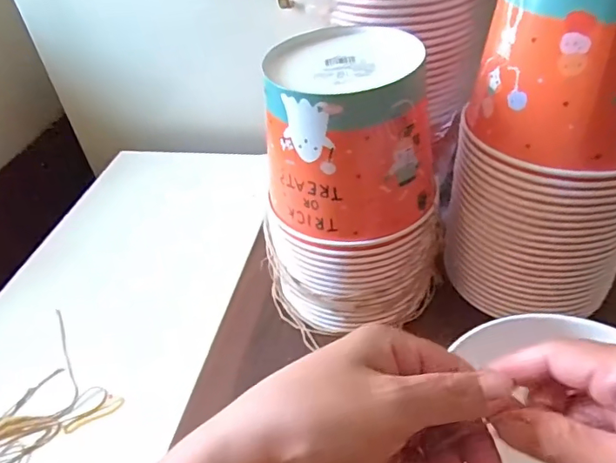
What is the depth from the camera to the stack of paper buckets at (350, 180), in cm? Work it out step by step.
Edge pixels: (337, 26), (346, 333)
True size across the line of sight ~ 28.8 cm
Size in the image = sqrt((346 - 337)**2 + (333 - 26)**2) = 307 px
Focal length ~ 510 px
Distance from the camera = focal length * true size / size in the image = 510 * 28.8 / 307 = 47.8 cm
